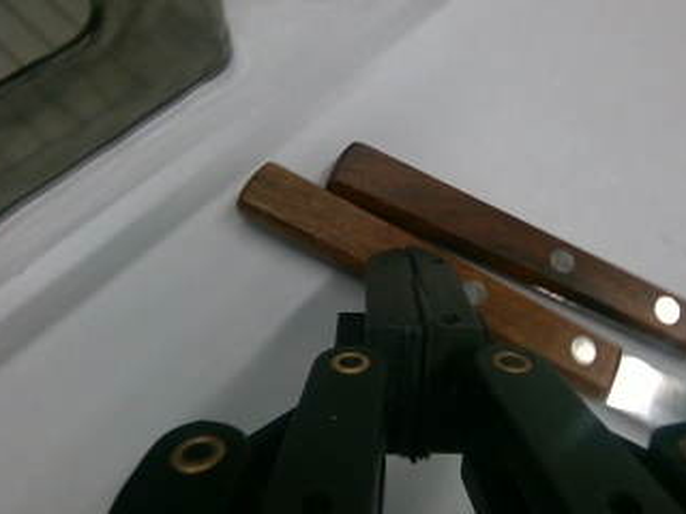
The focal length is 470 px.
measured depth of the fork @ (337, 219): 11 cm.
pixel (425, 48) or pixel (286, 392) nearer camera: Pixel (286, 392).
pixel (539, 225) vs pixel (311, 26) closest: Pixel (539, 225).
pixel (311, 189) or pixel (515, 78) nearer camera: Pixel (311, 189).
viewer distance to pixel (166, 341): 11 cm.
